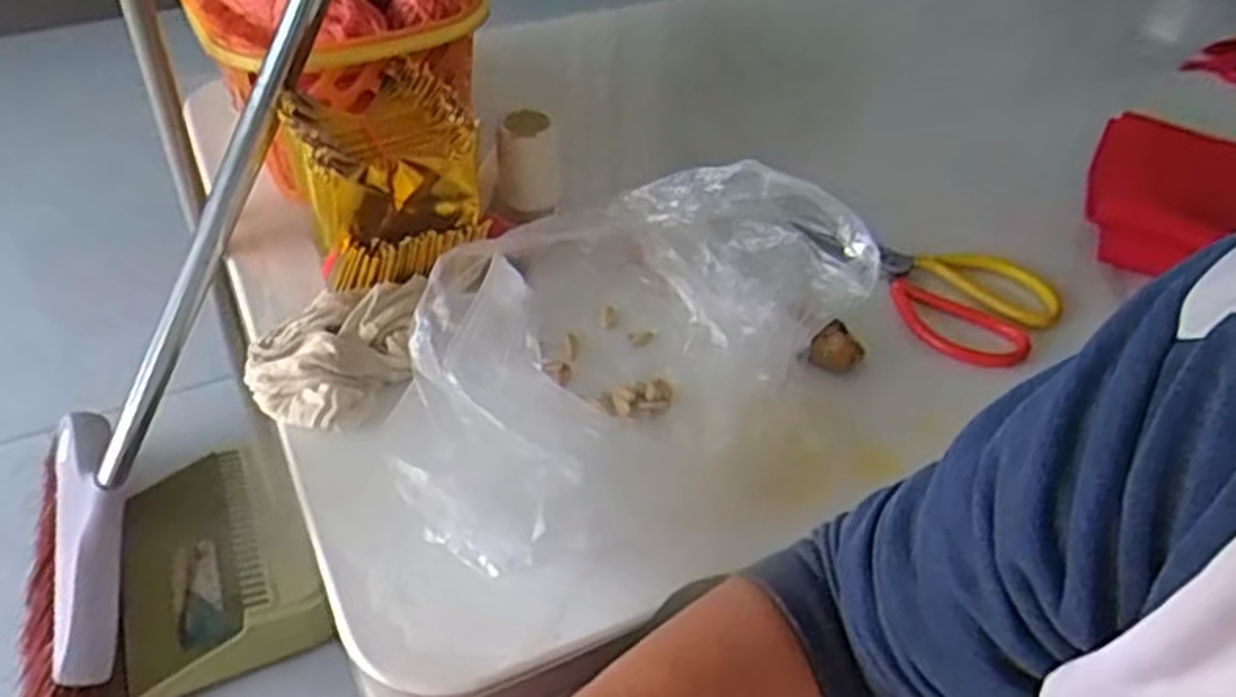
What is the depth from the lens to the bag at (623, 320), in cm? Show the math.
Opposite edges: (388, 447), (880, 280)
Actual span across the line of sight ~ 31.3 cm
Apparent span = sqrt((880 - 388)**2 + (447 - 280)**2) = 520 px
Focal length ~ 970 px
Depth = focal length * actual span / apparent span = 970 * 31.3 / 520 = 58.4 cm
